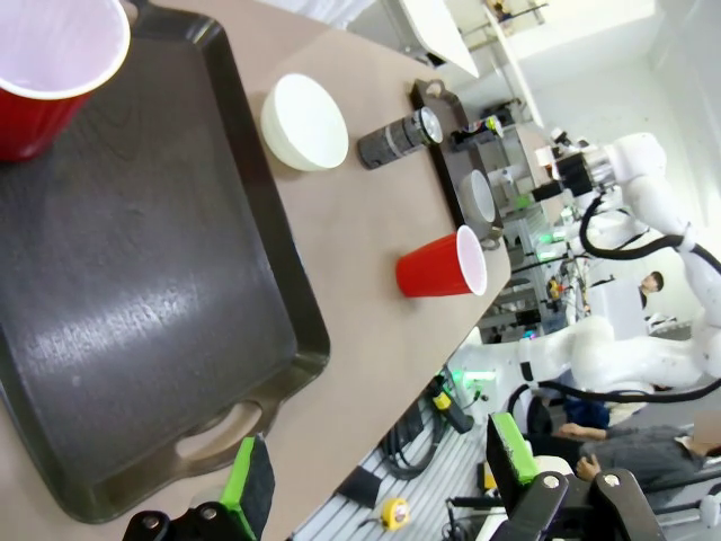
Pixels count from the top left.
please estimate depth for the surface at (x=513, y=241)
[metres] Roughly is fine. Somewhere near 2.67 m.
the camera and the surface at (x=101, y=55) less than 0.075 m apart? no
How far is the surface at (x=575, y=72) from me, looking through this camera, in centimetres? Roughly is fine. About 358 cm.
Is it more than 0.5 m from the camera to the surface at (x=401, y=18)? yes
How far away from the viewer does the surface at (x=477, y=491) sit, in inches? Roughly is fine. 39 in or so.
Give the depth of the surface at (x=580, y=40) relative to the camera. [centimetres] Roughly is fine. The camera is 299 cm from the surface at (x=580, y=40).
